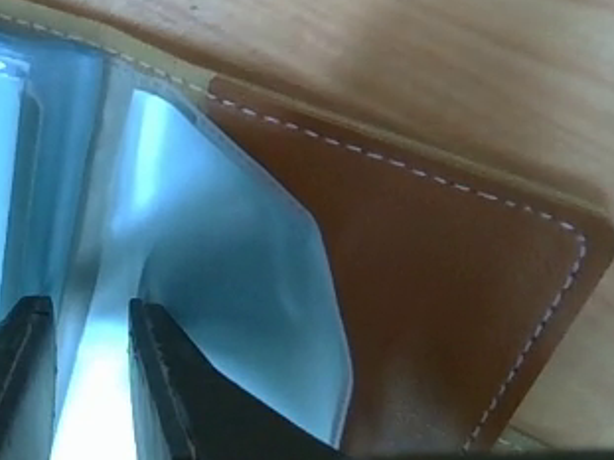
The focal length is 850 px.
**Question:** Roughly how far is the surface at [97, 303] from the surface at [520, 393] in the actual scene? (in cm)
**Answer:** 6.7 cm

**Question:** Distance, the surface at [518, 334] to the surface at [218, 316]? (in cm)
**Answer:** 4.4 cm

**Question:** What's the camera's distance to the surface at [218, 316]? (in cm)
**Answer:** 13.5 cm

